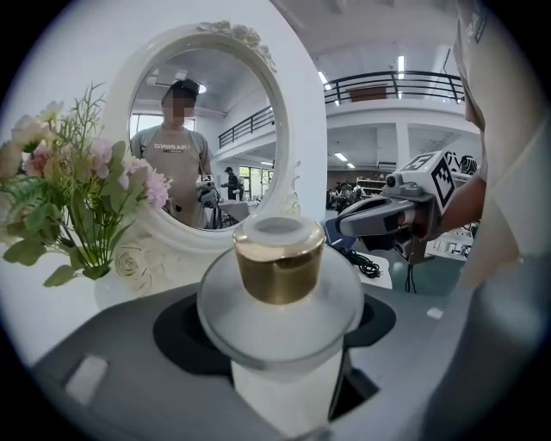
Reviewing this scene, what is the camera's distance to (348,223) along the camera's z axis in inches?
6.06

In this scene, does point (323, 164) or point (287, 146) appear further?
point (323, 164)

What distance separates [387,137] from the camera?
2083mm

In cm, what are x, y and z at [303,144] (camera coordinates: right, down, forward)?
(11.9, -33.1, 54.5)

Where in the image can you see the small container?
(281, 258)

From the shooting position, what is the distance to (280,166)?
458 mm

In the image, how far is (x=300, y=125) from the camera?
0.506 m

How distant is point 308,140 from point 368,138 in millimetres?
3054

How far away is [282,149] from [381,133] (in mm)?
3018

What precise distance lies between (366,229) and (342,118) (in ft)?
9.642

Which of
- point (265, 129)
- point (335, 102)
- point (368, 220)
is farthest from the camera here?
point (265, 129)

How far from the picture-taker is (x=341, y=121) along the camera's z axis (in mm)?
2061

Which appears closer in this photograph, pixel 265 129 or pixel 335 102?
pixel 335 102

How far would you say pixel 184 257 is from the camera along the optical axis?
0.243m

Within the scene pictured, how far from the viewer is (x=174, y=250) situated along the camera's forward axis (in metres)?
0.223

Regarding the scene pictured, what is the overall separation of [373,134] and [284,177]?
3.152 m

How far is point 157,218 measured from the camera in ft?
0.618

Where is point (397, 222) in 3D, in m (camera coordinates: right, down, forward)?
(0.145, 0.007, 0.125)
